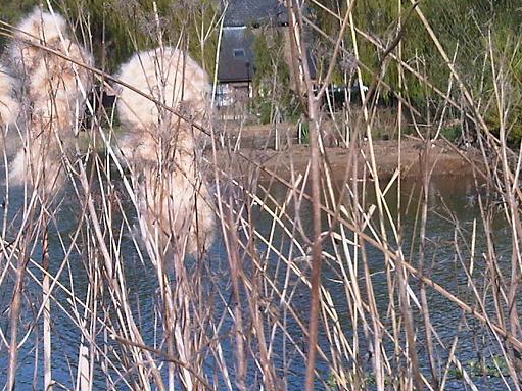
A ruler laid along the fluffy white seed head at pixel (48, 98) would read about 7 in.
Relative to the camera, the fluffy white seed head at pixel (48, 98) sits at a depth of 66 in.
